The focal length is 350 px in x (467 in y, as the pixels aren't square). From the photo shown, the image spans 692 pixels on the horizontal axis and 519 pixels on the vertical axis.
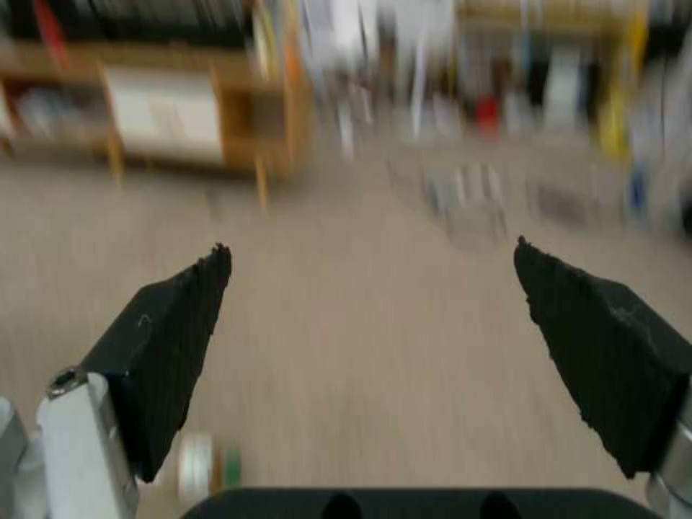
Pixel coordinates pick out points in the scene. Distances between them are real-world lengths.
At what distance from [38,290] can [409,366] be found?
0.951 m

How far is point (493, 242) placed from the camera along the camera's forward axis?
3.982 feet

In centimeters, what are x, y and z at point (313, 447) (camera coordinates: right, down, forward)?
(-6.0, 24.2, 59.0)

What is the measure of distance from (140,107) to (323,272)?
3.104 ft

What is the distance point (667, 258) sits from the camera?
1.191 meters

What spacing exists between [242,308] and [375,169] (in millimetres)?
1062

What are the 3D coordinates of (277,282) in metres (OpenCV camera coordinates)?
(-0.199, 0.054, 0.965)

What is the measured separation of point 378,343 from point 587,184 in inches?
61.30

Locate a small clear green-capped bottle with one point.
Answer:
[206,465]

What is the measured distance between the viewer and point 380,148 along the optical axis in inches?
81.50

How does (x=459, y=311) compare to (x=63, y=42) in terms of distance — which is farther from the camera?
(x=63, y=42)

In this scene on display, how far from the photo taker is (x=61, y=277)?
3.082 feet

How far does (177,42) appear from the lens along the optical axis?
1.500 m

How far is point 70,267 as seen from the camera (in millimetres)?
983

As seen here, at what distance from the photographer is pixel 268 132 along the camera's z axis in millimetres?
1532

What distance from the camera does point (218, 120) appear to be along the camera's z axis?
4.331 ft

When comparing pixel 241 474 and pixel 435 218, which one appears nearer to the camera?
pixel 241 474
